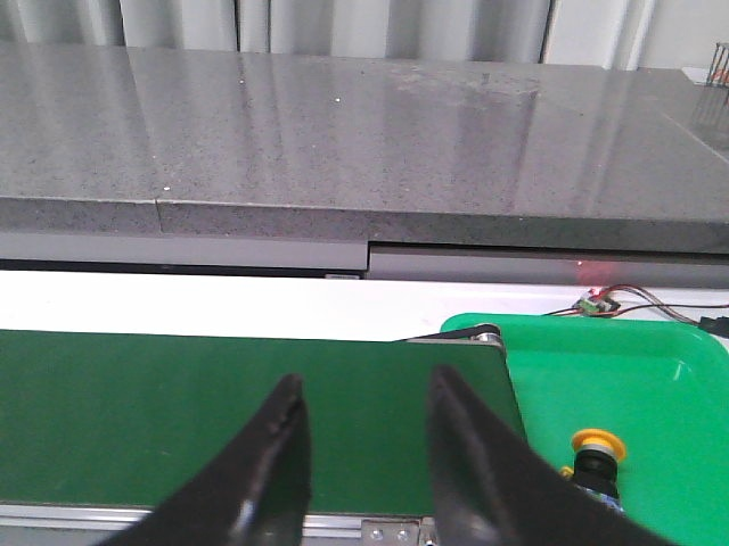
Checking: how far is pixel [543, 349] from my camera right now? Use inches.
About 21.4 inches
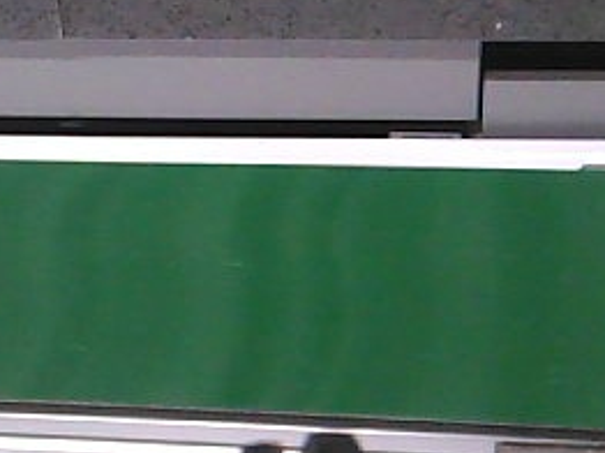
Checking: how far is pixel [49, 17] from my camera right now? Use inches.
About 23.6 inches
